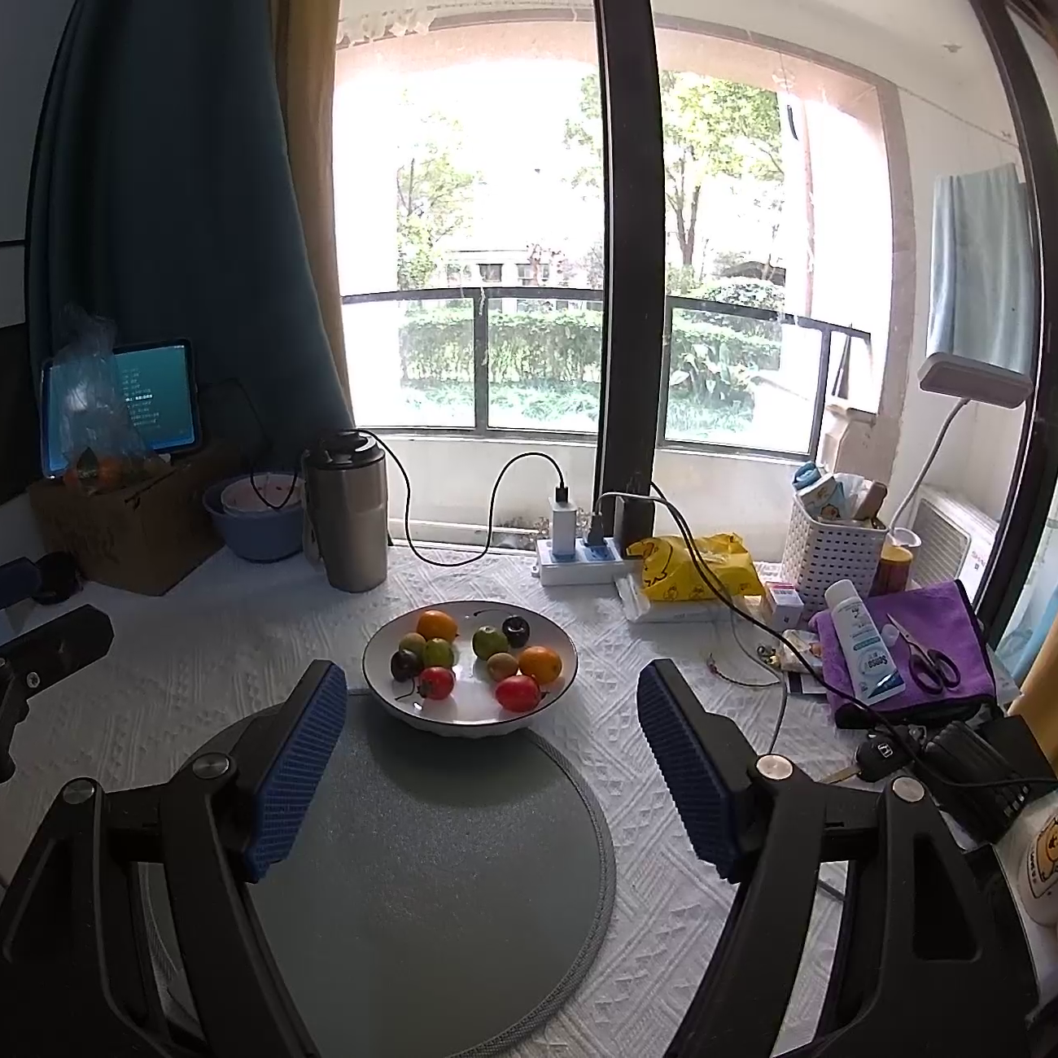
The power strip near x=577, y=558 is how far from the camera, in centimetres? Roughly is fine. The camera is 57 cm from the power strip near x=577, y=558.
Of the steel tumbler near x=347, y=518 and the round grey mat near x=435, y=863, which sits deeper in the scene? The steel tumbler, I'd say.
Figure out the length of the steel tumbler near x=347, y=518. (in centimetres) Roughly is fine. About 18 cm.
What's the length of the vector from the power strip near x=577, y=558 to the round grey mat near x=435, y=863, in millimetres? Close to 384 mm.
